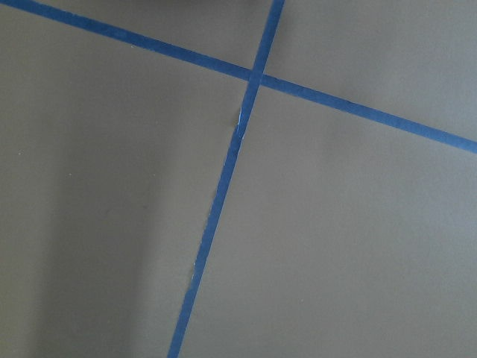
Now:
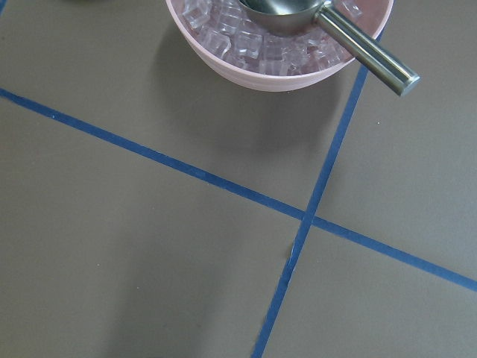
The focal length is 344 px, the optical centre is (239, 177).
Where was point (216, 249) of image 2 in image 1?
[152, 123]
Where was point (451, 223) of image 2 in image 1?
[420, 68]
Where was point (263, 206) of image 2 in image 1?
[201, 68]
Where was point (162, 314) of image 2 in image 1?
[103, 199]
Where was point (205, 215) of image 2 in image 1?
[134, 85]
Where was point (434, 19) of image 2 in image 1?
out of view
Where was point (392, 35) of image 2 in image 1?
out of view
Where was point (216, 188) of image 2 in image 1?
[142, 50]
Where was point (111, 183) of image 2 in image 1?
[13, 57]
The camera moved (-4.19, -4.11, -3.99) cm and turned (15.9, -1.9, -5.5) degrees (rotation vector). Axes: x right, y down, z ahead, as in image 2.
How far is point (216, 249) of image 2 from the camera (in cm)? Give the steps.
In image 1: (152, 123)
Lens distortion: small
Without the rotation = (152, 123) rotated by (-15.9, 1.9, 5.5) degrees = (166, 212)
Disparity in x = 166 - 216 = -50 px
Pixels from centre = 166 - 239 = -73 px
Depth = (focal length * move right - pixels from centre * move ahead) / disparity = (344 * (-4.19) - (-73) * (-3.99)) / (-50) = (-1441.36 - 291.27) / (-50) = -1732.63 / (-50) = 34.7 cm
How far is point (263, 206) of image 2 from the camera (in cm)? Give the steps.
In image 1: (201, 68)
Lens distortion: small
Without the rotation = (201, 68) rotated by (-15.9, 1.9, 5.5) degrees = (220, 165)
Disparity in x = 220 - 263 = -43 px
Pixels from centre = 220 - 239 = -19 px
Depth = (focal length * move right - pixels from centre * move ahead) / disparity = (344 * (-4.19) - (-19) * (-3.99)) / (-43) = (-1441.36 - 75.81) / (-43) = -1517.17 / (-43) = 35.3 cm
